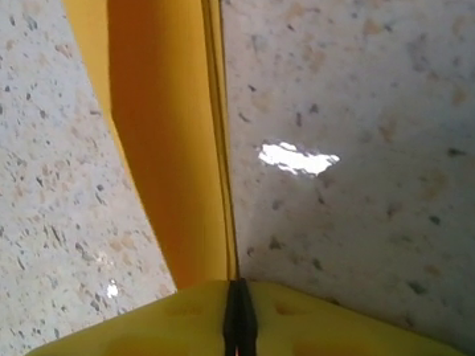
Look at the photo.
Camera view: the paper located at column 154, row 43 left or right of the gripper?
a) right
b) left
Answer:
b
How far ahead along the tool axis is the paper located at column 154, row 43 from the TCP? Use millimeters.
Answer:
16 millimeters
